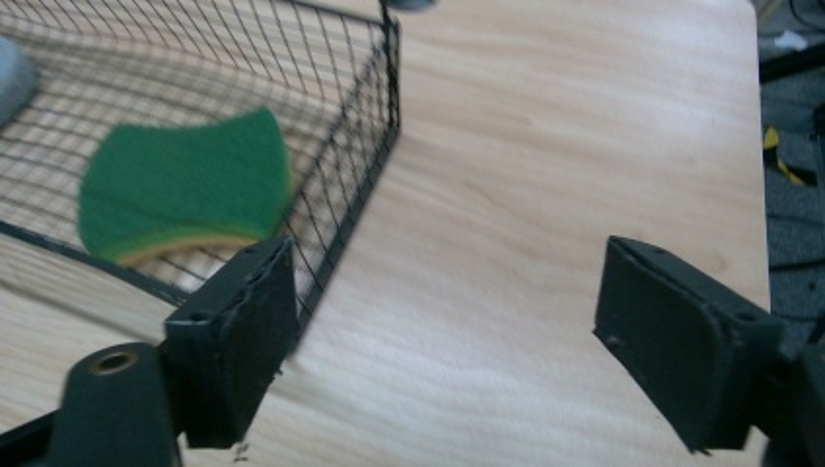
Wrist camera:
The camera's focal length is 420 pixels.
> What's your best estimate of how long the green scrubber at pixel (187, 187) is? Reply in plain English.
I'd say 0.103 metres.
